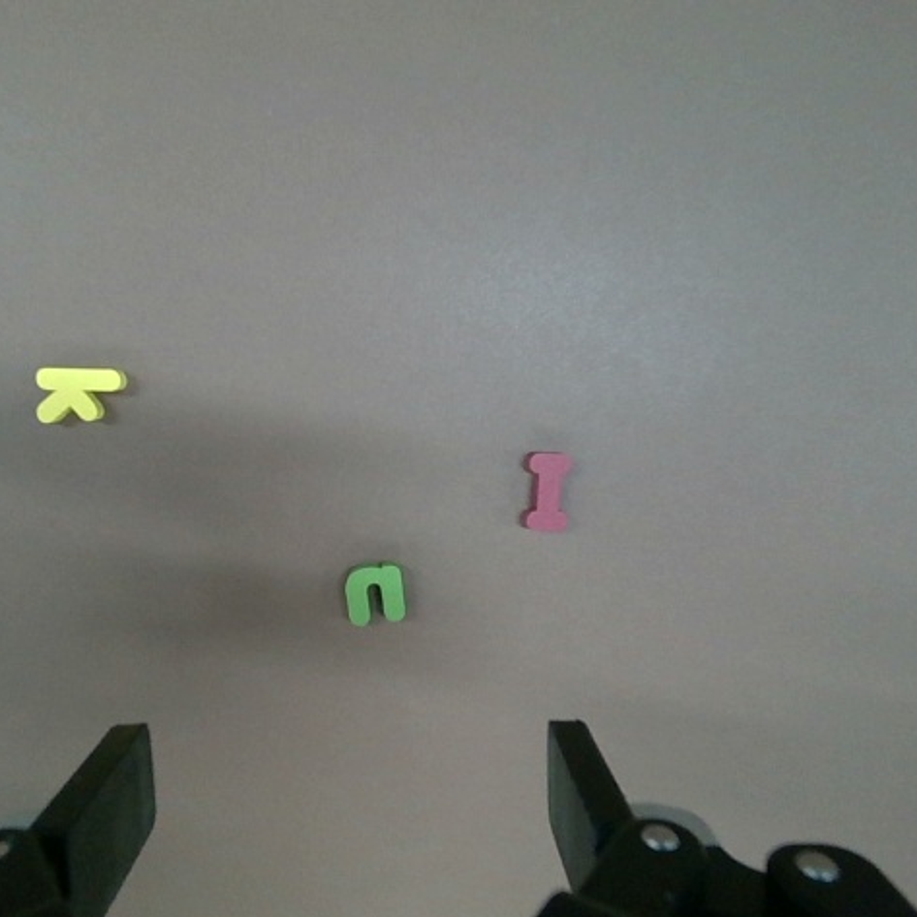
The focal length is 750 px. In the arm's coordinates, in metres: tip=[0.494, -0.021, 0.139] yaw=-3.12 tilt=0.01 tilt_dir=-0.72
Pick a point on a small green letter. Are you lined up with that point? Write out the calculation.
Small green letter: at (384, 576)
Where the gripper would land: (371, 577)
Error right in the image ≈ 0.006 m
Error up in the image ≈ 0.000 m
Image right, in the arm's axes = (cos(yaw), sin(yaw)) = (cos(-3.12), sin(-3.12)) = (-1.000, -0.022)
Image up, in the arm's axes = (-sin(yaw), cos(yaw)) = (0.022, -1.000)
Move = error right · image right + error up · image up = 0.006 · (-1.000, -0.022) + 0.000 · (0.022, -1.000) = (-0.006, 0.000) m
New position = tip + move = (0.494, -0.021) + (-0.006, 0.000) = (0.488, -0.021) m
Distance to move = √((-0.006)² + 0.000²) = 0.006 m
Lined up (within 0.02 m)? 0.006 < 0.02, so yes
